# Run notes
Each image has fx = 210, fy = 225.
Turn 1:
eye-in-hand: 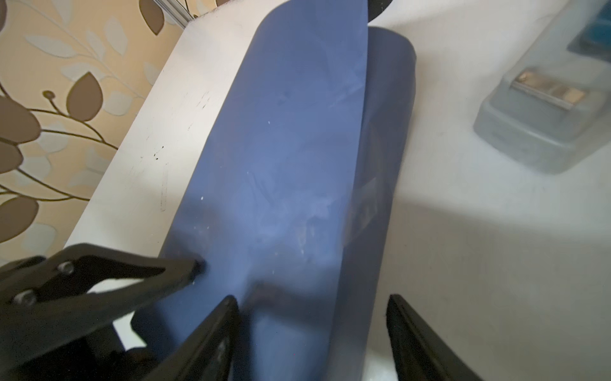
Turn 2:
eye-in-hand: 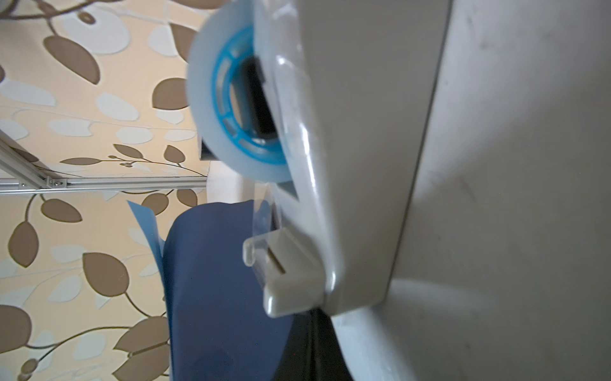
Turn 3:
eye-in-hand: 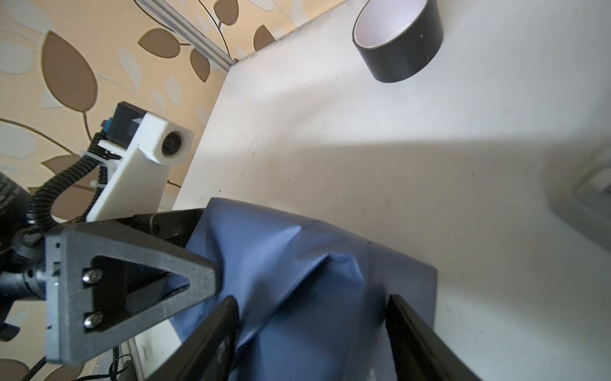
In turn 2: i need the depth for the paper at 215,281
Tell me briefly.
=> Close to 137 millimeters.
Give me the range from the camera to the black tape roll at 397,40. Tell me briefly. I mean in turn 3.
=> 202 millimeters from the camera.
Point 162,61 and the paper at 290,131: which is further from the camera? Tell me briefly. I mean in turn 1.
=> Point 162,61 is deeper.
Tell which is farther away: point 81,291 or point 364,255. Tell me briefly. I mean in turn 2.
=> Point 81,291 is further away.
